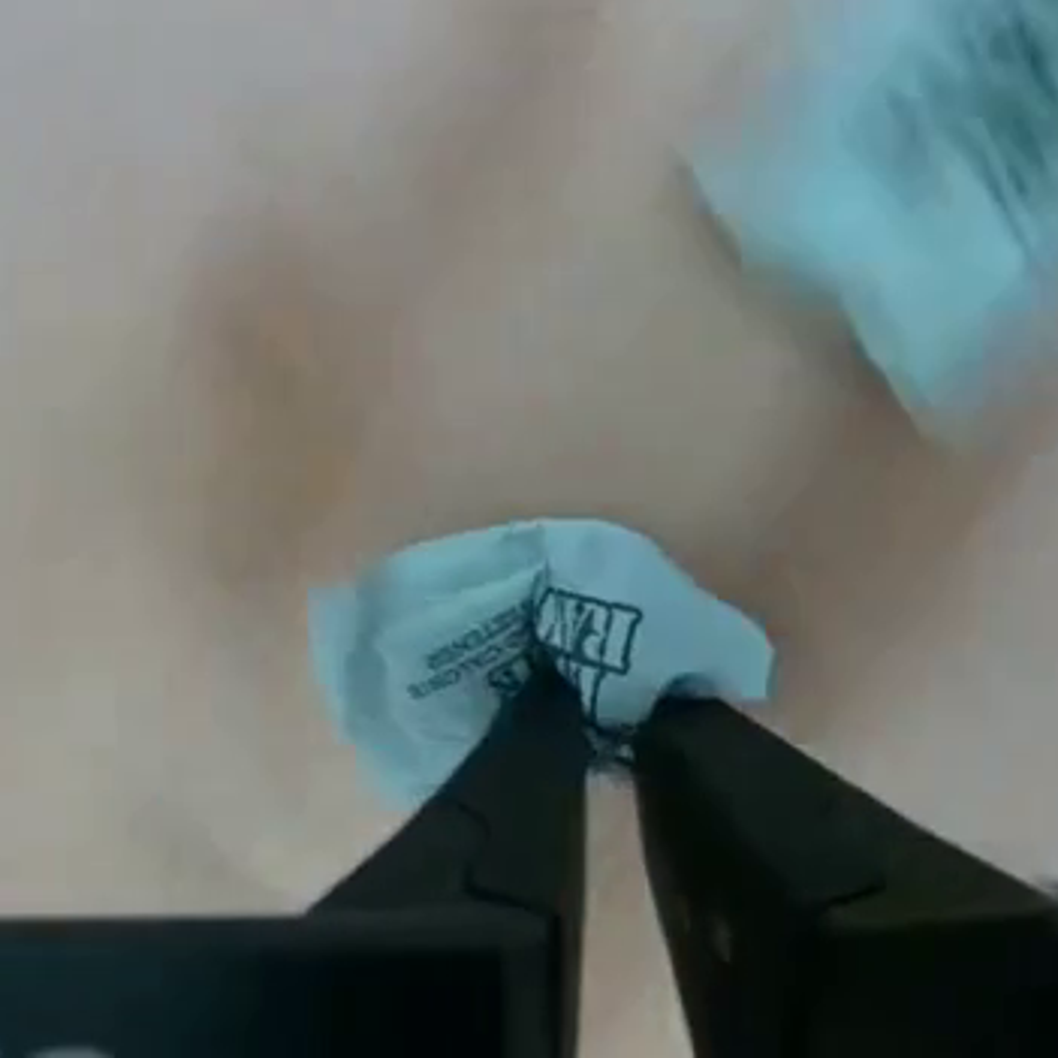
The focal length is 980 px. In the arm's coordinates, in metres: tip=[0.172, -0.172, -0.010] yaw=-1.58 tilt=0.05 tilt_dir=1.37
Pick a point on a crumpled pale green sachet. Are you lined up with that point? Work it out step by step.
Crumpled pale green sachet: pixel (532, 643)
Where the gripper would land: (596, 669)
Offset right in the picture ≈ -0.008 m
Offset up in the picture ≈ 0.007 m
Picture right, in the arm's axes = (cos(yaw), sin(yaw)) = (cos(-1.58), sin(-1.58)) = (-0.009, -1.000)
Picture up, in the arm's axes = (-sin(yaw), cos(yaw)) = (1.000, -0.009)
Move = offset right × picture right + offset up × picture up = -0.008 × (-0.009, -1.000) + 0.007 × (1.000, -0.009) = (0.007, 0.008) m
Goal = tip + move = (0.172, -0.172) + (0.007, 0.008) = (0.179, -0.164) m
Distance to move = √(0.007² + 0.008²) = 0.011 m
Lined up (within 0.02 m)? 0.011 < 0.02, so yes
